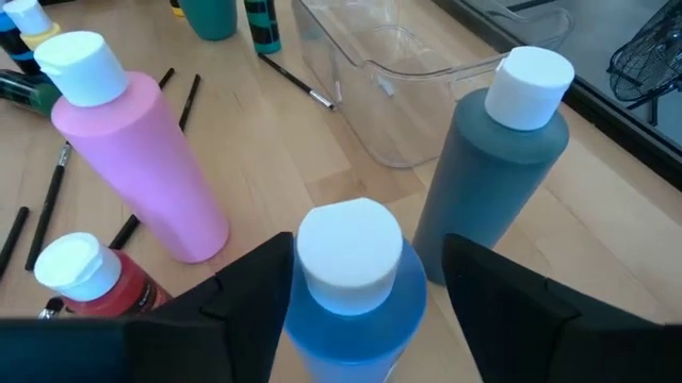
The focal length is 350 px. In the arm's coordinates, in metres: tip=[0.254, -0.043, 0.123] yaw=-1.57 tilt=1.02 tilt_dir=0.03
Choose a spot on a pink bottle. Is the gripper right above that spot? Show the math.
Pink bottle: pixel (140, 171)
Where the gripper would land: (372, 247)
Gap right in the picture ≈ -0.115 m
Gap up in the picture ≈ 0.063 m
Picture right, in the arm's axes = (cos(yaw), sin(yaw)) = (cos(-1.57), sin(-1.57)) = (0.001, -1.000)
Picture up, in the arm's axes = (-sin(yaw), cos(yaw)) = (1.000, 0.001)
Move = gap right · picture right + gap up · picture up = -0.115 · (0.001, -1.000) + 0.063 · (1.000, 0.001) = (0.063, 0.115) m
New position = tip + move = (0.254, -0.043) + (0.063, 0.115) = (0.317, 0.072) m
Distance to move = √(0.063² + 0.115²) = 0.131 m
Lined up (within 0.02 m)? 0.131 ≥ 0.02, so no
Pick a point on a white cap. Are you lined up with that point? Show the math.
White cap: pixel (351, 250)
Where the gripper would land: (372, 247)
Gap right in the picture ≈ -0.007 m
Gap up in the picture ≈ -0.011 m
Picture right, in the arm's axes = (cos(yaw), sin(yaw)) = (cos(-1.57), sin(-1.57)) = (0.001, -1.000)
Picture up, in the arm's axes = (-sin(yaw), cos(yaw)) = (1.000, 0.001)
Move = gap right · picture right + gap up · picture up = -0.007 · (0.001, -1.000) + (-0.011) · (1.000, 0.001) = (-0.011, 0.007) m
New position = tip + move = (0.254, -0.043) + (-0.011, 0.007) = (0.243, -0.036) m
Distance to move = √((-0.011)² + 0.007²) = 0.013 m
Lined up (within 0.02 m)? 0.013 < 0.02, so yes
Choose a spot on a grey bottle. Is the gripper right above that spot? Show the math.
Grey bottle: pixel (496, 181)
Where the gripper would land: (372, 247)
Gap right in the picture ≈ 0.057 m
Gap up in the picture ≈ 0.043 m
Picture right, in the arm's axes = (cos(yaw), sin(yaw)) = (cos(-1.57), sin(-1.57)) = (0.001, -1.000)
Picture up, in the arm's axes = (-sin(yaw), cos(yaw)) = (1.000, 0.001)
Move = gap right · picture right + gap up · picture up = 0.057 · (0.001, -1.000) + 0.043 · (1.000, 0.001) = (0.043, -0.057) m
New position = tip + move = (0.254, -0.043) + (0.043, -0.057) = (0.297, -0.100) m
Distance to move = √(0.043² + (-0.057)²) = 0.071 m
Lined up (within 0.02 m)? 0.071 ≥ 0.02, so no
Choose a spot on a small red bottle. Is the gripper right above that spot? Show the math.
Small red bottle: pixel (86, 279)
Where the gripper would land: (372, 247)
Gap right in the picture ≈ -0.127 m
Gap up in the picture ≈ 0.010 m (measured parallel to the ground, though from here the point appears below the landing spot)
Picture right, in the arm's axes = (cos(yaw), sin(yaw)) = (cos(-1.57), sin(-1.57)) = (0.001, -1.000)
Picture up, in the arm's axes = (-sin(yaw), cos(yaw)) = (1.000, 0.001)
Move = gap right · picture right + gap up · picture up = -0.127 · (0.001, -1.000) + 0.010 · (1.000, 0.001) = (0.010, 0.127) m
New position = tip + move = (0.254, -0.043) + (0.010, 0.127) = (0.264, 0.084) m
Distance to move = √(0.010² + 0.127²) = 0.127 m
Lined up (within 0.02 m)? 0.127 ≥ 0.02, so no
